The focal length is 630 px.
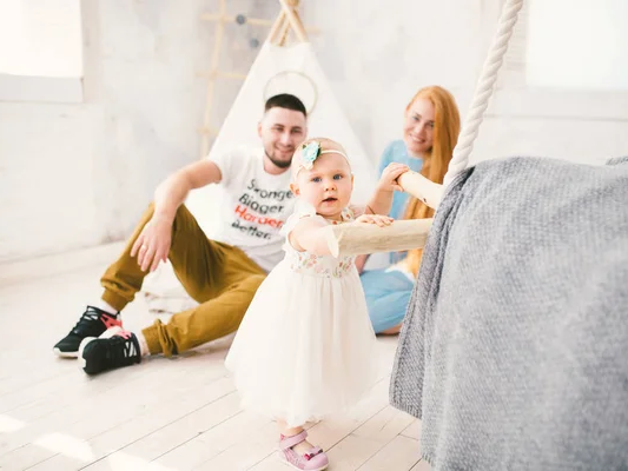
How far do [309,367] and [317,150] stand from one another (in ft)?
1.42

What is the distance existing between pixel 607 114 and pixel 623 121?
8 centimetres

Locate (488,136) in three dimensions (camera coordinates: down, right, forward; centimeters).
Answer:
(-49, 85, 305)

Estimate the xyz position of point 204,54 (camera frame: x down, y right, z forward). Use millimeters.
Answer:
(-1009, -611, 3513)

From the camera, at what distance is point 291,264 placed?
1313mm

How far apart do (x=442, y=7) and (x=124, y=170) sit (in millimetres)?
1792

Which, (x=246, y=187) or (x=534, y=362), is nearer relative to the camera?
(x=534, y=362)

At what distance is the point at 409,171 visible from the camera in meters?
1.13

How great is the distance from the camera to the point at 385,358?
6.39 feet

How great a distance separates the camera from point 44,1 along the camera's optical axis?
2794mm

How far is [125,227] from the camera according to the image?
10.5 feet

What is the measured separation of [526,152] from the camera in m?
3.00

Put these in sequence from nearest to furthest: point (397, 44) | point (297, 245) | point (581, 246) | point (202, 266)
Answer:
point (581, 246) → point (297, 245) → point (202, 266) → point (397, 44)

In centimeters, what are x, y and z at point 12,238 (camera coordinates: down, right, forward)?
(1, -128, 269)

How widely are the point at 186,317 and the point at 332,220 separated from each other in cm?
77

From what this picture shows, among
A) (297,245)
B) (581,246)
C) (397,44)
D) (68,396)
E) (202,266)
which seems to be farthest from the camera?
(397,44)

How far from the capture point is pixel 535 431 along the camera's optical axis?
67 centimetres

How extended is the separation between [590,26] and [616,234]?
8.83ft

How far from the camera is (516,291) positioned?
72cm

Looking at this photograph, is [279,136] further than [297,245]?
Yes

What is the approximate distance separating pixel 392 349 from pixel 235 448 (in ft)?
2.60

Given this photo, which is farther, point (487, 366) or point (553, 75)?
point (553, 75)

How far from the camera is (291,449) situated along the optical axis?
1334mm
